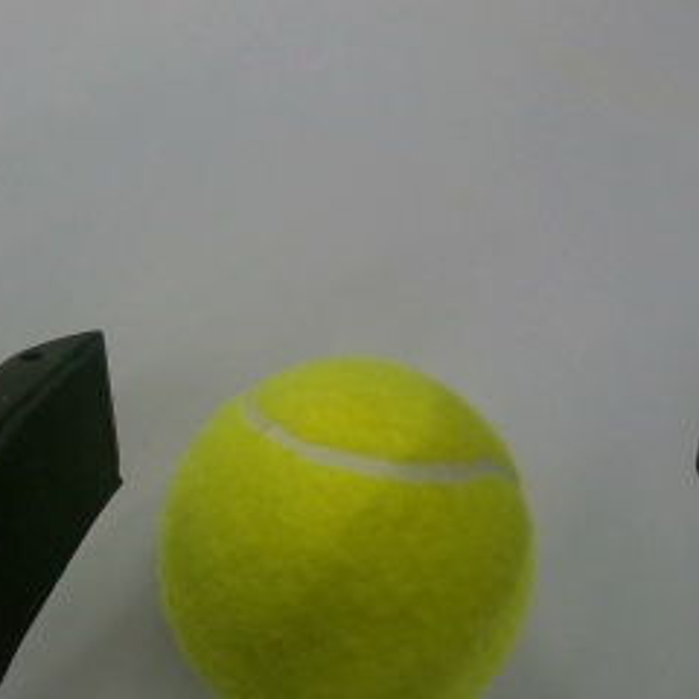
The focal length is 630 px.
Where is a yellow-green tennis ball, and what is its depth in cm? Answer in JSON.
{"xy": [348, 560], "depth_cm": 8.6}
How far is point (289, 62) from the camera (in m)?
0.21
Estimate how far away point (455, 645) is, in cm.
8.9
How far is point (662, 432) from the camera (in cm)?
18.7
